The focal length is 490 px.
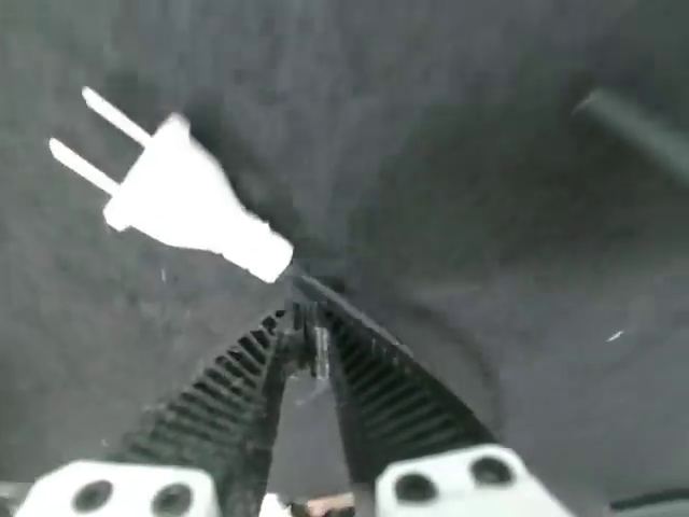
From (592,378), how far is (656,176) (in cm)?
7.2

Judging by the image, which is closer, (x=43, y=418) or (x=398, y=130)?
(x=398, y=130)

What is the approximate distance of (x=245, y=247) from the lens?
0.114 m

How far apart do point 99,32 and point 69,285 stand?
73 mm

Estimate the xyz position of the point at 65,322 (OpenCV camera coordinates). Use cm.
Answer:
(-8.1, 2.1, 14.5)

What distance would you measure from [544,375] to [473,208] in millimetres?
70

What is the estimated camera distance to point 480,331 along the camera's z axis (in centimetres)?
13.9

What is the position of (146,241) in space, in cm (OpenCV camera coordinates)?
(-4.8, -0.2, 12.3)

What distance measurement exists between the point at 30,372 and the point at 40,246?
0.061 metres

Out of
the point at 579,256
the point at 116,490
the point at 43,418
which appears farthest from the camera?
the point at 43,418

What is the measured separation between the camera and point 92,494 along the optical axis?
75 millimetres

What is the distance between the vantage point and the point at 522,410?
0.536ft

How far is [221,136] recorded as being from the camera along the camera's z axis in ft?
0.339

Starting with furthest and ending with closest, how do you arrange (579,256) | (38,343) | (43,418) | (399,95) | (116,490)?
1. (43,418)
2. (38,343)
3. (579,256)
4. (399,95)
5. (116,490)

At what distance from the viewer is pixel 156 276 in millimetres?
131

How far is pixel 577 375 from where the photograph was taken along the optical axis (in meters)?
0.150

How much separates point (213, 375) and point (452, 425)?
0.049m

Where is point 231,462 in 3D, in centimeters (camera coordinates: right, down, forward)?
(-1.8, 3.5, 8.2)

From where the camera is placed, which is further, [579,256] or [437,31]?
[579,256]

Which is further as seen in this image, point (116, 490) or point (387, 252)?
point (387, 252)

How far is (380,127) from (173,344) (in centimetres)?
9.4

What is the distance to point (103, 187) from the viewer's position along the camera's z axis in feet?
0.373

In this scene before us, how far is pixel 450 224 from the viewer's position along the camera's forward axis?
0.115 meters
